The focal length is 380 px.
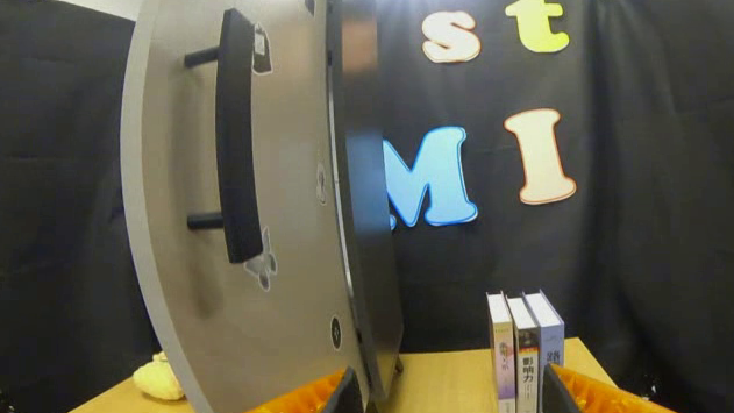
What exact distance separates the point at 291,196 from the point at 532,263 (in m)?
0.759

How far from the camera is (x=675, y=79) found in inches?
23.41

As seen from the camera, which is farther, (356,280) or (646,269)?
(646,269)

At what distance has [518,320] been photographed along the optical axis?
473 millimetres

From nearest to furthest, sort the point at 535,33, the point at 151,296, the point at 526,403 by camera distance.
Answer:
the point at 151,296, the point at 526,403, the point at 535,33

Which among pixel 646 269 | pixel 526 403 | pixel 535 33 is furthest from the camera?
pixel 535 33

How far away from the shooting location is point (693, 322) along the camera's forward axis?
1.716ft

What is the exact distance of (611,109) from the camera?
0.842 metres

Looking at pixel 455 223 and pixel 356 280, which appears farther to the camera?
pixel 455 223

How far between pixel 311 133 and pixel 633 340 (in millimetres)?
984

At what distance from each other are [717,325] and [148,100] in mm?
907

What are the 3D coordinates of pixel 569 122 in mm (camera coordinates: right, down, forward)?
(538, -263, 875)

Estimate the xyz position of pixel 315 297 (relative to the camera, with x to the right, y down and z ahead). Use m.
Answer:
(-0.054, 0.101, 0.359)

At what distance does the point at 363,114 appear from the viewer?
1.890 ft

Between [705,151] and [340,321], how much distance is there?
0.787m

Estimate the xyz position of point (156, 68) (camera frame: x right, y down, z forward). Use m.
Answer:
(-0.099, -0.068, 0.138)

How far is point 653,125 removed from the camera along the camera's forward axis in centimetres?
68.7

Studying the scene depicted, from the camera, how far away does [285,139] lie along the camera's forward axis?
0.320m

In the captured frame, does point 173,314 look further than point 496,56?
No

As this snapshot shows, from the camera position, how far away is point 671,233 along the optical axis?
626mm

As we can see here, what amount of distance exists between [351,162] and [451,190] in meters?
0.519

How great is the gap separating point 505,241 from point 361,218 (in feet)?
1.787

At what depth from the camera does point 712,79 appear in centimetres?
47.9
